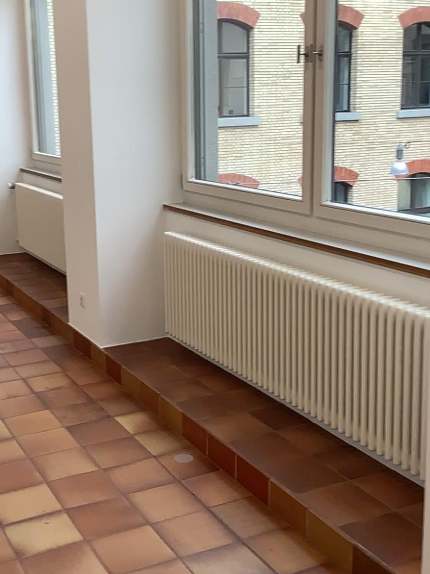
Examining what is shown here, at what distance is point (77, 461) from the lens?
3.51 m

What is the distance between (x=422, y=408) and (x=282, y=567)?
709 mm

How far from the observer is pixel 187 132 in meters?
4.65

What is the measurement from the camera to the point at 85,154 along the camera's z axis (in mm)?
4673

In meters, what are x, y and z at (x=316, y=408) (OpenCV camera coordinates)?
(0.43, 0.52, 3.50)

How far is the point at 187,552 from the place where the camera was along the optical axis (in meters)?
2.83

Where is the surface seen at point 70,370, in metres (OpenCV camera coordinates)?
(-0.83, 0.48, 4.60)

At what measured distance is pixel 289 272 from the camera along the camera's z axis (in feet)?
11.4

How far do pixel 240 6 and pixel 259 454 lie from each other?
106 inches

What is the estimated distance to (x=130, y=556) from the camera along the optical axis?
9.20ft

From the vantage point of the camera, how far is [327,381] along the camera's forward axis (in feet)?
11.1

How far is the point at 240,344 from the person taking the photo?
4.02 meters

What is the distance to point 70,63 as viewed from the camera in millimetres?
4668

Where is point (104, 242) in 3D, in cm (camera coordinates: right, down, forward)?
(-65, -26, 467)
